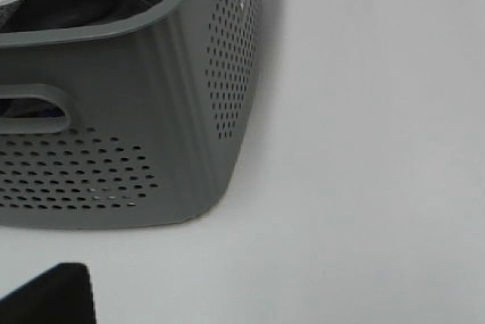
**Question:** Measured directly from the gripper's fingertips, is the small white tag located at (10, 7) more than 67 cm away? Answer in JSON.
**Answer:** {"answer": false}

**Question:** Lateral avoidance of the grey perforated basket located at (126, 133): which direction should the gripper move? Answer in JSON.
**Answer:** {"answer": "right"}

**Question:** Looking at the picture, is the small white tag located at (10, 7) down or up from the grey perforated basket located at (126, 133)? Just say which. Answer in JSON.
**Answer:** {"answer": "up"}

